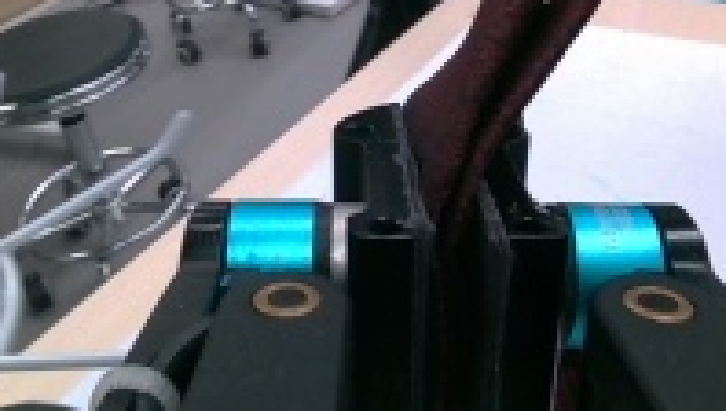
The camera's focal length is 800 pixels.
Q: Camera distance of the strap near column 463, row 97 in centimetres? Use a full sentence.
A: The distance between the lens and the strap near column 463, row 97 is 10 cm.
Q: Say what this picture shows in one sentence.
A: A black robot gripper with bright blue parts is holding a dark reddish-brown, fabric-like item between its fingers.
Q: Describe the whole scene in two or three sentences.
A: A black gripper with blue cylindrical parts holds a dark reddish-brown item, which looks like fabric, between its two fingers. Below it is a light wood-coloured table with a white surface on top. In the background on the left, a round stool with a dark seat and a metal base stands on a grey floor, with the wheels of other furniture nearby.
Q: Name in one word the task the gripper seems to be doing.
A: Grasping
